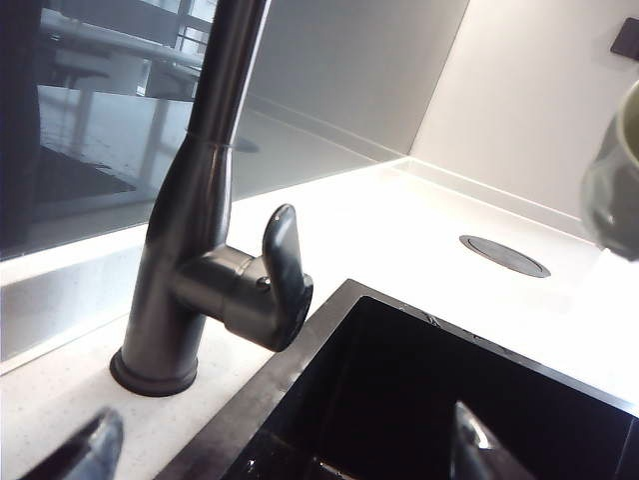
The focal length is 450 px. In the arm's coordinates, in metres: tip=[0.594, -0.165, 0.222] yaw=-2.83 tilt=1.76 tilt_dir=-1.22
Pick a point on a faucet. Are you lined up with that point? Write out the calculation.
Faucet: pixel (194, 277)
Spot straight below the gripper: below the image
Error right in the image ~ -0.053 m
Error up in the image ~ 0.136 m
Image right, in the arm's axes = (cos(yaw), sin(yaw)) = (cos(-2.83), sin(-2.83)) = (-0.952, -0.307)
Image up, in the arm's axes = (-sin(yaw), cos(yaw)) = (0.307, -0.952)
Move = error right * image right + error up * image up = -0.053 * (-0.952, -0.307) + 0.136 * (0.307, -0.952) = (0.092, -0.113) m
New position = tip + move = (0.594, -0.165) + (0.092, -0.113) = (0.686, -0.278) m
Distance to move = sqrt(0.092**2 + (-0.113)**2) = 0.146 m
Lined up (within 0.02 m)? 0.146 >= 0.02, so no
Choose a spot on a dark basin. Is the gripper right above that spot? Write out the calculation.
Dark basin: pixel (353, 402)
Spot straight below the gripper: below the image
Error right in the image ~ 0.091 m
Error up in the image ~ 0.330 m
Image right, in the arm's axes = (cos(yaw), sin(yaw)) = (cos(-2.83), sin(-2.83)) = (-0.952, -0.307)
Image up, in the arm's axes = (-sin(yaw), cos(yaw)) = (0.307, -0.952)
Move = error right * image right + error up * image up = 0.091 * (-0.952, -0.307) + 0.330 * (0.307, -0.952) = (0.015, -0.342) m
New position = tip + move = (0.594, -0.165) + (0.015, -0.342) = (0.609, -0.507) m
Distance to move = sqrt(0.015**2 + (-0.342)**2) = 0.342 m
Lined up (within 0.02 m)? 0.342 >= 0.02, so no
